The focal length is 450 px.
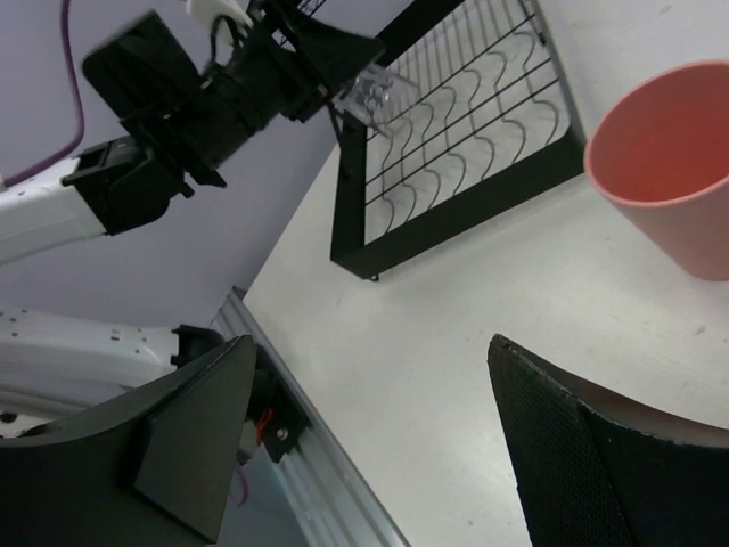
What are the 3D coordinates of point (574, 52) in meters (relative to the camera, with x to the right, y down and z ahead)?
(0.215, -0.243, 0.474)

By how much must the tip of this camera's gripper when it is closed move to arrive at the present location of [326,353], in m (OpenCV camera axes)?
(-0.058, 0.075, 0.418)

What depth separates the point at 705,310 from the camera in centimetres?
29.5

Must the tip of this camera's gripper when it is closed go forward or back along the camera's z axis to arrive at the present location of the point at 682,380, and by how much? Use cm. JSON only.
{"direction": "forward", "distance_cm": 13.9}

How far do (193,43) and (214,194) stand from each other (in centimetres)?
22.8

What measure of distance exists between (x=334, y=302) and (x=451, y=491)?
0.297 m

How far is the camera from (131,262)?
2.405 ft

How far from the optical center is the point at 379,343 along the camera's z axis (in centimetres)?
50.7

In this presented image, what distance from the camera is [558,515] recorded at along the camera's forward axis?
0.300 feet

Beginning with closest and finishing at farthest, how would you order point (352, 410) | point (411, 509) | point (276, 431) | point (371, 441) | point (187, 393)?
point (187, 393)
point (411, 509)
point (371, 441)
point (352, 410)
point (276, 431)

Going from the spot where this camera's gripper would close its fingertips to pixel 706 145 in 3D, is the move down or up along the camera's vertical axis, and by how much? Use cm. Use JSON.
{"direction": "up", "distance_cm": 10.0}

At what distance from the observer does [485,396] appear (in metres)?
0.385

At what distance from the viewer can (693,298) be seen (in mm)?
303

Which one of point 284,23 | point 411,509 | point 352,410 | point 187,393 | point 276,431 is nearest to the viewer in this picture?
point 187,393

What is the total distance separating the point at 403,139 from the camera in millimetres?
627

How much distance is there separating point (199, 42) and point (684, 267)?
68.6cm

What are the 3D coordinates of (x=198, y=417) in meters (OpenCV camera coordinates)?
(-0.039, 0.031, 0.100)

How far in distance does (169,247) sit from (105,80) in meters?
0.461

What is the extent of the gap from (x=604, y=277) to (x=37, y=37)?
28.59 inches

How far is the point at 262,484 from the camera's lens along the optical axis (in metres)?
0.549

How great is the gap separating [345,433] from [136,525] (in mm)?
430

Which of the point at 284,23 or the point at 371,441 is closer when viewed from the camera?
the point at 284,23

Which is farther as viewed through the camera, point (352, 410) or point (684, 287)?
point (352, 410)

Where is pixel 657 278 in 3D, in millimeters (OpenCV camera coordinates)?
(208, -1, 324)

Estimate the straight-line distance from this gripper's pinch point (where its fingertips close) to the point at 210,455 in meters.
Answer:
0.062

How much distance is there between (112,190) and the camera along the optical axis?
14.19 inches

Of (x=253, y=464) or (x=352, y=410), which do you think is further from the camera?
(x=253, y=464)
